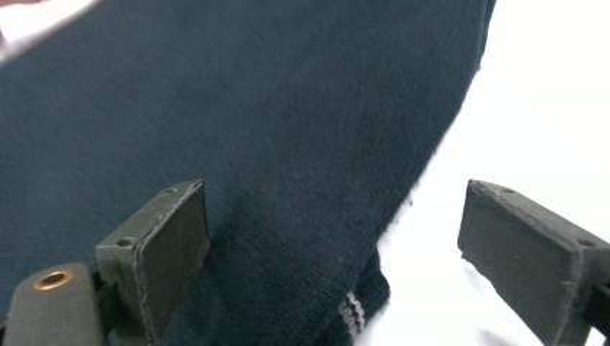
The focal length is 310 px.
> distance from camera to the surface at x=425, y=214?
9.6 cm
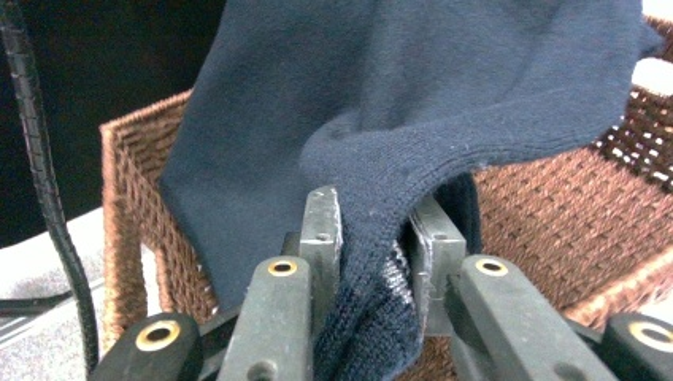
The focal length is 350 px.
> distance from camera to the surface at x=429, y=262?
7.5 cm
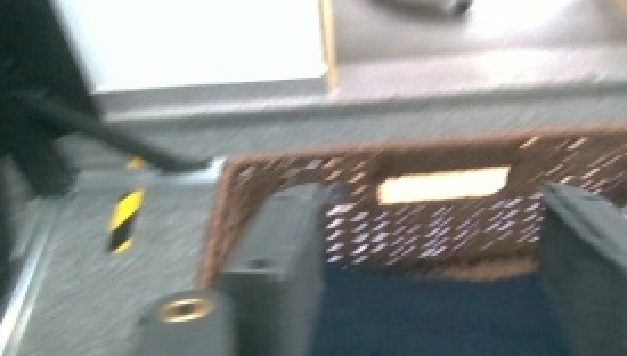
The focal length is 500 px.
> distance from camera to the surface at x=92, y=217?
123.2 cm
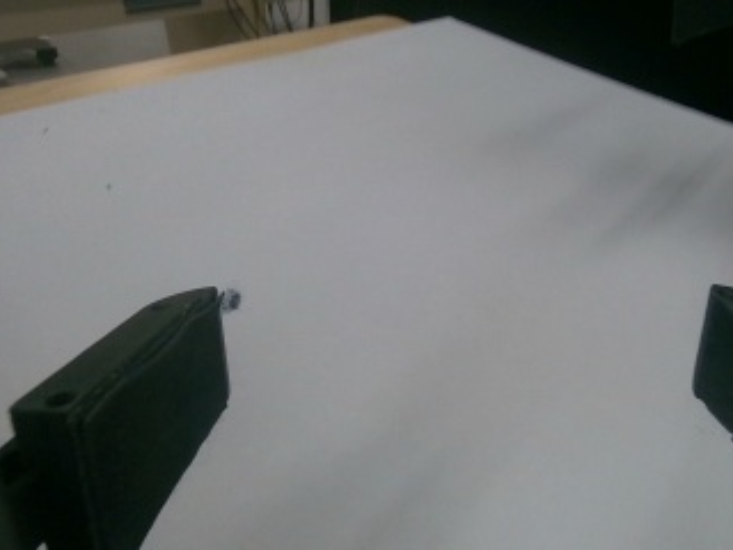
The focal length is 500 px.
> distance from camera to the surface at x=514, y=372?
20.8 cm
